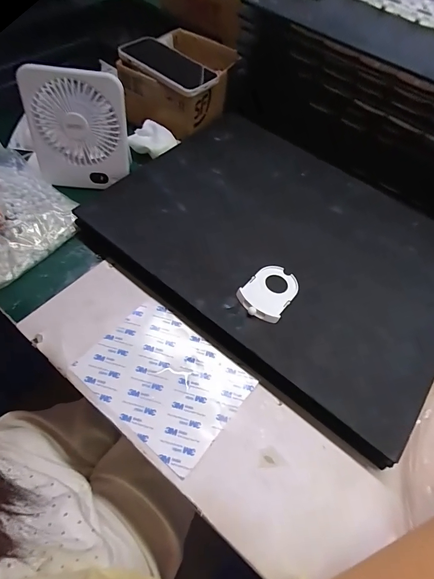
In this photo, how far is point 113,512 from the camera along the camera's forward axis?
45.9 cm

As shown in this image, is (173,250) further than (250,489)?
Yes

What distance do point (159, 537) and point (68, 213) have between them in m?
0.475

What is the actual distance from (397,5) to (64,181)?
0.603 m

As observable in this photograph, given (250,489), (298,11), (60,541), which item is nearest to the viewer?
(250,489)

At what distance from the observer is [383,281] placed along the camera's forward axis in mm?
451

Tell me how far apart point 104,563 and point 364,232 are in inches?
21.53

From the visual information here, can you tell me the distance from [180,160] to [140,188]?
0.301 ft

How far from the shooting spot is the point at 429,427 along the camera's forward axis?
37.7 cm

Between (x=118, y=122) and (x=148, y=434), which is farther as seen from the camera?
(x=118, y=122)

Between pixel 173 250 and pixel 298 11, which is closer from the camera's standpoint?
pixel 173 250

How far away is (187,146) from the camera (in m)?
0.585

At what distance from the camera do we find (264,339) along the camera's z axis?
39.6cm

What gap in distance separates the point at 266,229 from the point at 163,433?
28.8cm

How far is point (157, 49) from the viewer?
61.6cm

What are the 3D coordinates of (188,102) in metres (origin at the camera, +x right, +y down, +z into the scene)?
(-0.046, -0.306, 0.555)

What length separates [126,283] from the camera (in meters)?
0.462

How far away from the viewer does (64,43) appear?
80.4cm

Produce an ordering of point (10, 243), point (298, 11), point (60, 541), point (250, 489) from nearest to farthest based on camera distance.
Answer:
point (250, 489)
point (60, 541)
point (10, 243)
point (298, 11)

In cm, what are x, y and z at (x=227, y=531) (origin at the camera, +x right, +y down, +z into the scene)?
(1.0, 23.0, 32.3)

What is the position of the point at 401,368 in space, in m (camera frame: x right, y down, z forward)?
(0.211, 0.091, 0.390)

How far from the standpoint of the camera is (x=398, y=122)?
0.494 m

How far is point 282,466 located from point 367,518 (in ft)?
0.307
